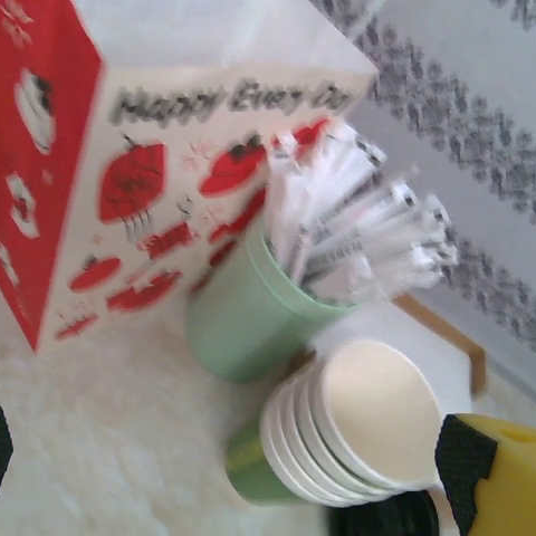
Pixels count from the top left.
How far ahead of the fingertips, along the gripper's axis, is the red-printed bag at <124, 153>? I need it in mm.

148 mm

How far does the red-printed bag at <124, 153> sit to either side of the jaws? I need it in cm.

Left by 4.9 cm

